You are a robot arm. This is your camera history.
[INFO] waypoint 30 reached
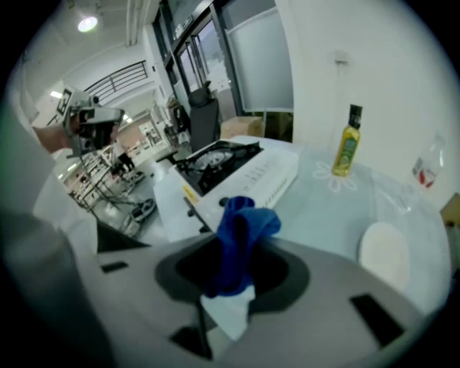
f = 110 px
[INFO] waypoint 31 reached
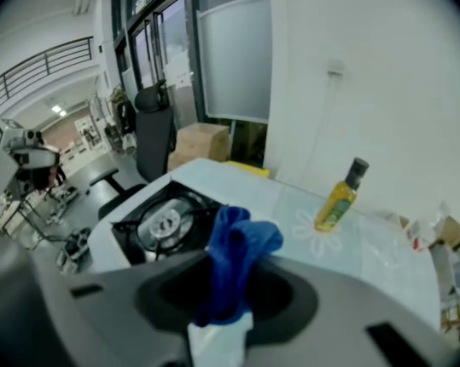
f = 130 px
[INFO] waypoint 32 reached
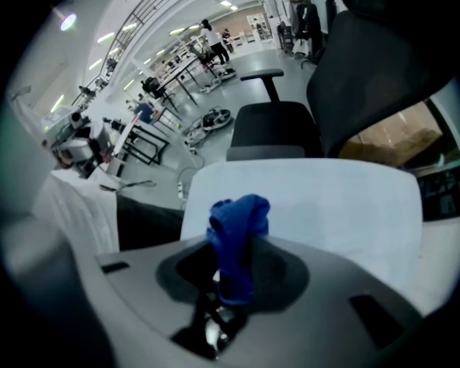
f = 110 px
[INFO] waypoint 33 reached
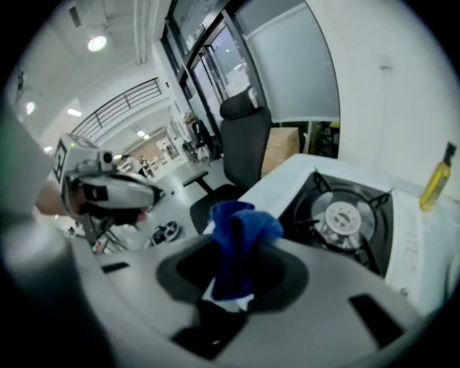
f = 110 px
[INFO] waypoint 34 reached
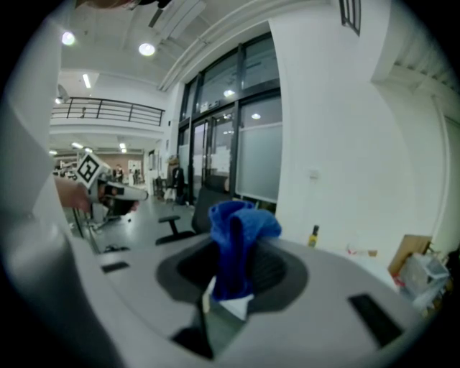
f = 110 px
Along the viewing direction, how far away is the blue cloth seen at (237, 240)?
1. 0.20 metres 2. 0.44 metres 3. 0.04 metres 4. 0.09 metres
4.
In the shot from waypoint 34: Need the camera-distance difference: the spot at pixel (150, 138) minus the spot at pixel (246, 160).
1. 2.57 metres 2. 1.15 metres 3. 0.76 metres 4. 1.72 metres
4.
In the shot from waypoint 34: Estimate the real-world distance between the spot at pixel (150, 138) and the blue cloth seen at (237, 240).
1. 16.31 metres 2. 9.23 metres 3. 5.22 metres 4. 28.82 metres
3.
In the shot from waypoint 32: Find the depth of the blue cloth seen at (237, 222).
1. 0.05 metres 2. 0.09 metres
2.
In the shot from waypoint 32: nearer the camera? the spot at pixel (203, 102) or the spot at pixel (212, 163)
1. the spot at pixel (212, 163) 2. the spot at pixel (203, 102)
1.
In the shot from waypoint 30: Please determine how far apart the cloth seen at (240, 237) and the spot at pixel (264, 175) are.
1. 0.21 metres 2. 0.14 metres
2.
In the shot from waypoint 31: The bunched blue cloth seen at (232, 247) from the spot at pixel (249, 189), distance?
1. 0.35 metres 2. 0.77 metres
1.
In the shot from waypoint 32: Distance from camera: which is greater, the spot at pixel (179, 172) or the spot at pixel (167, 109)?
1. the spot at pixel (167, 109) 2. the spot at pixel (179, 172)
1.
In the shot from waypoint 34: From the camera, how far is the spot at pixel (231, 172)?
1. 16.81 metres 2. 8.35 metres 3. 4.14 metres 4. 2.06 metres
4.
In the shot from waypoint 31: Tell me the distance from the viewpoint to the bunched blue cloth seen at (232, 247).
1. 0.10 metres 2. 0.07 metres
1.
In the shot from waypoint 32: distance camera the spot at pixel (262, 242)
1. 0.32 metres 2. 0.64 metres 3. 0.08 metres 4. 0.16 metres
3.
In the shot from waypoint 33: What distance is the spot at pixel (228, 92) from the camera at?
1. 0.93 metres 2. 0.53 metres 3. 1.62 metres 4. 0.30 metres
3.
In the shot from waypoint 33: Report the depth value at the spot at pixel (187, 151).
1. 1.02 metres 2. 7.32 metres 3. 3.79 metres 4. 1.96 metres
3.
